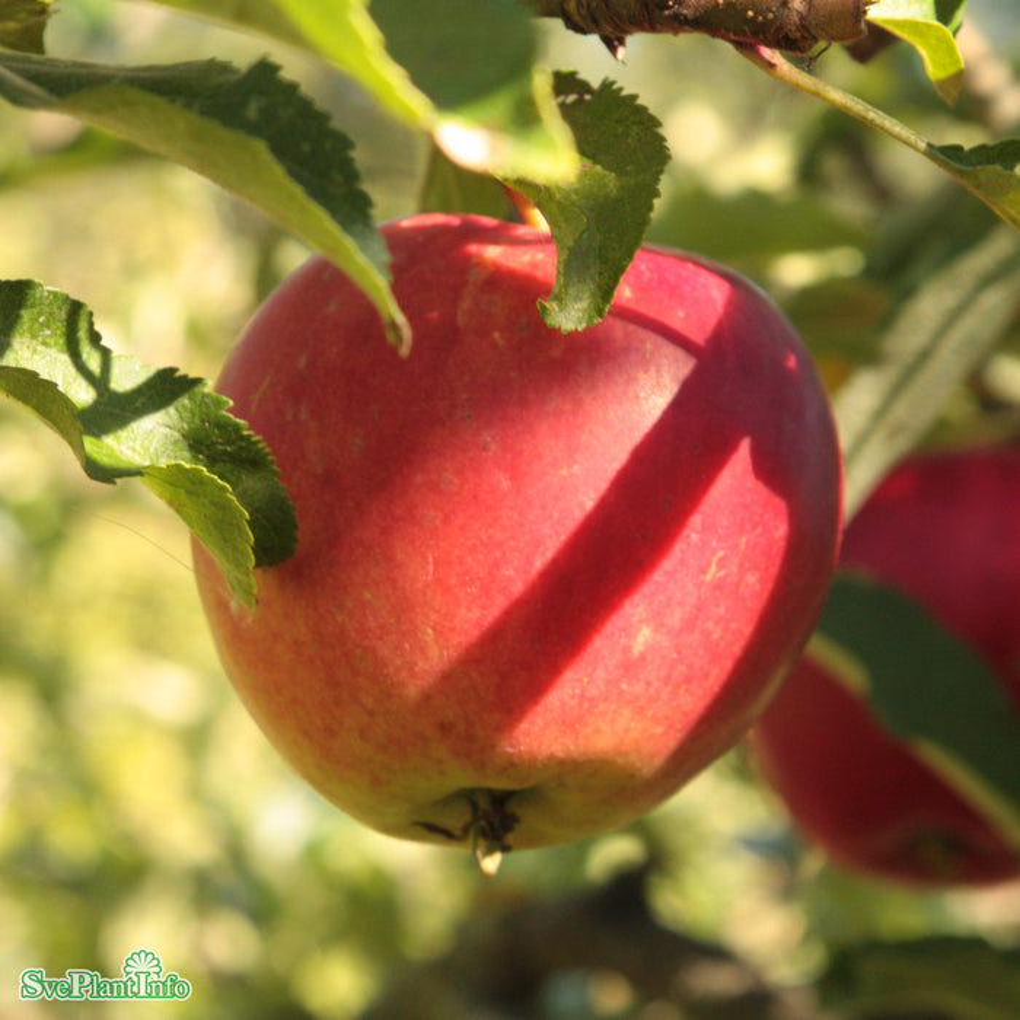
In this image, is the ripe red apple at 525,535 narrower than 1.6 inches? (Y/N)

N

how far is the apple calyx at 483,826 from the green leaf at 598,198 in real life
Answer in inches. Reply in plain English.

The distance of the green leaf at 598,198 from the apple calyx at 483,826 is about 3.2 inches.

Tell me: the green leaf at 598,198 or the apple calyx at 483,826, which is nearer the camera? Reply in plain English.

Looking at the green leaf at 598,198 and the apple calyx at 483,826, the camera sits closer to the green leaf.

